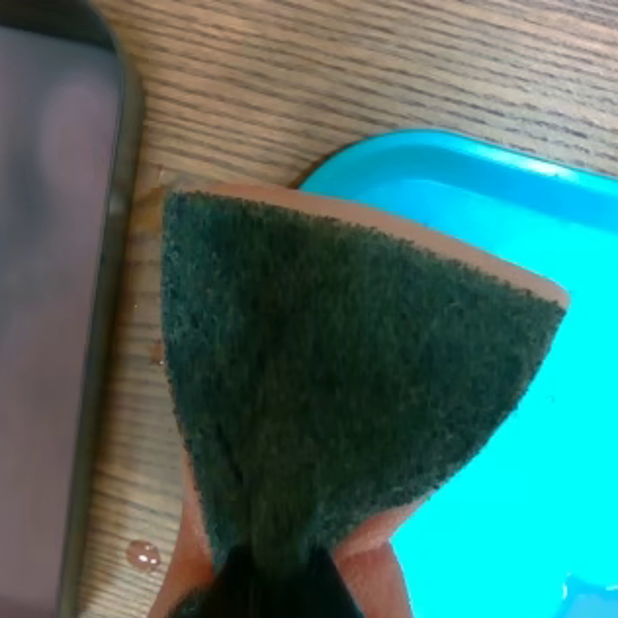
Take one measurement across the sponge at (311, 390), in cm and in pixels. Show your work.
Real span ≈ 5.3 cm
Endpoints: (171, 390), (523, 390)
Span in pixels = 523 − 171 = 352 px
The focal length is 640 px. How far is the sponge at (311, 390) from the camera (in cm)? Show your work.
Distance = focal length × real span ÷ span in pixels = 640 × 5.3 ÷ 352 = 9.6 cm
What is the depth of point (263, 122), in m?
0.222
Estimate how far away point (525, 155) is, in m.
0.202
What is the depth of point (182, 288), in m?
0.094
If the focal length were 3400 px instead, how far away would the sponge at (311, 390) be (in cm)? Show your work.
Distance = focal length × real span ÷ span in pixels = 3400 × 5.3 ÷ 352 = 51.2 cm
